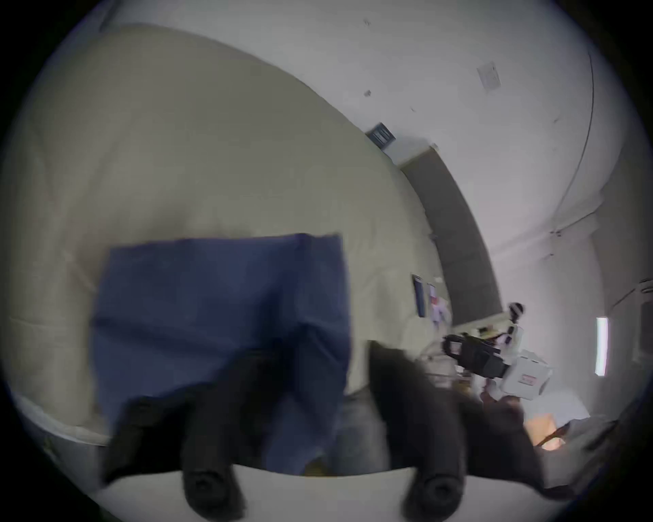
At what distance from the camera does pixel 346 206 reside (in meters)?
0.431

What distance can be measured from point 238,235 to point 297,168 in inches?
8.00

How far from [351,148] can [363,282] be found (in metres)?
0.533

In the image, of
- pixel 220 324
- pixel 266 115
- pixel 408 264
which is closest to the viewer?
pixel 220 324

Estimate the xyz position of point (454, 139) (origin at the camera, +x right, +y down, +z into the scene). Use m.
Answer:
(0.964, -0.926, 1.050)

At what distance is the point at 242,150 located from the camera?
0.843ft

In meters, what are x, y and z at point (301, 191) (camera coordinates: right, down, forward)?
(-0.045, -0.126, 0.329)

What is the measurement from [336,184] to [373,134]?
3.072 feet

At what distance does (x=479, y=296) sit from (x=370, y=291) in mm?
764

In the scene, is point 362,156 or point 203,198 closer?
point 203,198

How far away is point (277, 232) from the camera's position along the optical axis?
10.22 inches

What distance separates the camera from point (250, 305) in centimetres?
16.2

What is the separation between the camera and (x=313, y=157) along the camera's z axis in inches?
15.90

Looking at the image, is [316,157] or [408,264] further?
[408,264]

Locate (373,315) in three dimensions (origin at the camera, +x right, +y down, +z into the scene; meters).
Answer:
(0.095, 0.110, 0.375)

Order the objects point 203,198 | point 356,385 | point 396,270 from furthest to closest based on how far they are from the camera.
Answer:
1. point 396,270
2. point 356,385
3. point 203,198

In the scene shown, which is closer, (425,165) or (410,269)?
(410,269)

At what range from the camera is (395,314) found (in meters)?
0.453

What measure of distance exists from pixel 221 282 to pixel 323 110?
81.0 cm

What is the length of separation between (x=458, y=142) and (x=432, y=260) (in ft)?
3.548

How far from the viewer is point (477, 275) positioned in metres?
0.782

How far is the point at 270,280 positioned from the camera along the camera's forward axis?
171mm

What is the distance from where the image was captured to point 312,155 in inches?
15.94
